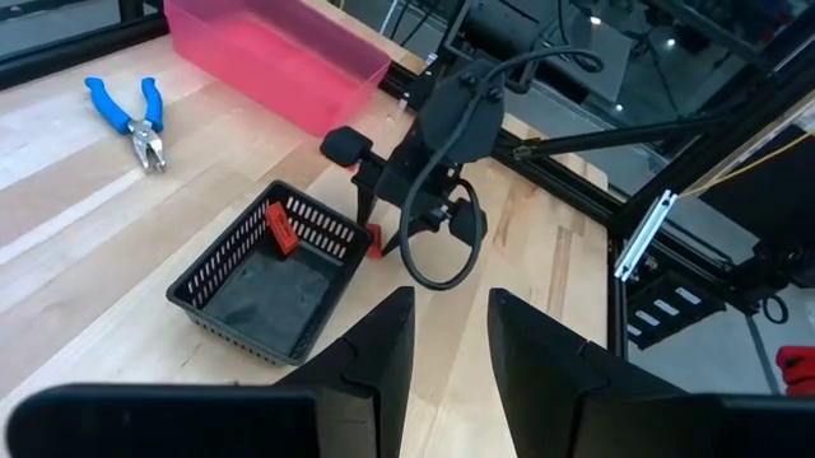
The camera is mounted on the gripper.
1. Which side would I find the black basket @ (256, 294) on relative to my fingers, left or right?
Left, as far as I can tell.
2. Lateral offset, tool tip to the pliers @ (143, 129)? No need to be exact.
Should be 29 centimeters to the left.
3. Tell me how much farther the gripper must advance to line up with the pliers @ (143, 129). No need to be exact.
Approximately 34 centimeters.
4. How far forward is the black basket @ (256, 294), measured from the fingertips along where the gripper points? No need to be exact.
24 centimeters from the fingertips.
